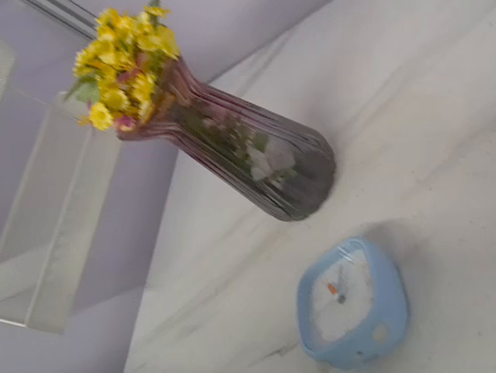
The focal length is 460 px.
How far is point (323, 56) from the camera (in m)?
0.600
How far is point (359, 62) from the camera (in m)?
0.539
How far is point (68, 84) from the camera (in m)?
0.794
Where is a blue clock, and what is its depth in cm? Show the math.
Pixel: (351, 302)
Opposite edges: (332, 249), (366, 362)
Size in pixels = sqrt((366 - 332)^2 + (362 - 249)^2) = 118 px
Actual size ≈ 9.8 cm
Distance = focal length * actual size / size in pixels = 460 * 9.8 / 118 = 38.2 cm
